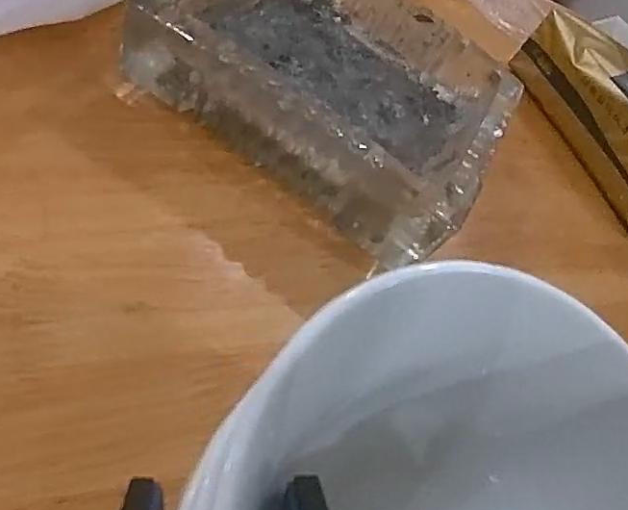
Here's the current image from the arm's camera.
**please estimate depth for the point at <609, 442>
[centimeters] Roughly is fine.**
13 centimeters from the camera.

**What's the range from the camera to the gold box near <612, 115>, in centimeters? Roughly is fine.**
It's roughly 35 centimeters from the lens.

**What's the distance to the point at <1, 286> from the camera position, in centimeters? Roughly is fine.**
It's 17 centimeters away.

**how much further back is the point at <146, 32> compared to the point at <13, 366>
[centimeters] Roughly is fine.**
Approximately 6 centimeters.

